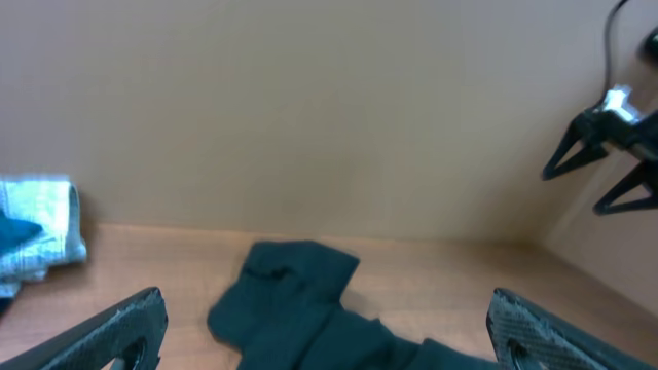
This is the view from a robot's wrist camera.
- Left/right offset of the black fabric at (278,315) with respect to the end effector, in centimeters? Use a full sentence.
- With respect to the gripper tips, the lateral displacement of the black fabric at (278,315) is 6.6 centimeters left.
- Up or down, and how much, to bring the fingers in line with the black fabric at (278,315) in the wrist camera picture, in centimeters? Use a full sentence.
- In the wrist camera image, the vertical offset of the black fabric at (278,315) from the gripper's pointing line is 26.4 centimeters down.
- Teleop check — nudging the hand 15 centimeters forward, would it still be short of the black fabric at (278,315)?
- Yes
